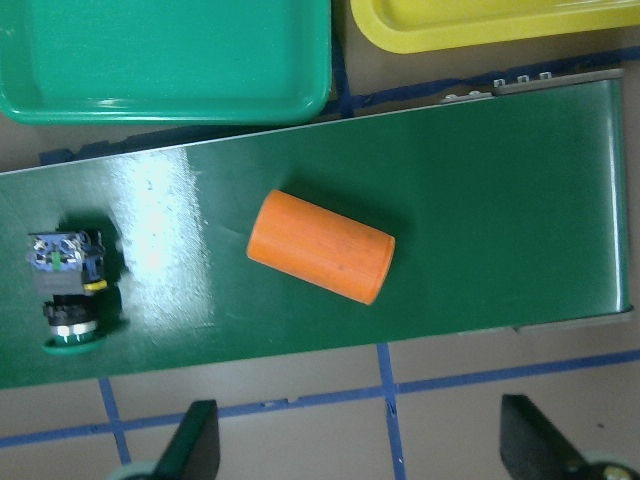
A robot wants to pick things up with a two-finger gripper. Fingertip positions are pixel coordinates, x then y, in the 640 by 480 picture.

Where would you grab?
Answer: [[303, 292], [340, 195]]

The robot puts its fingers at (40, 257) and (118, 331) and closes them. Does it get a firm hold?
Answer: No

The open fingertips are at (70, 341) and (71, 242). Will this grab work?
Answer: No

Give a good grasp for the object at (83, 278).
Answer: [[11, 287], [139, 288]]

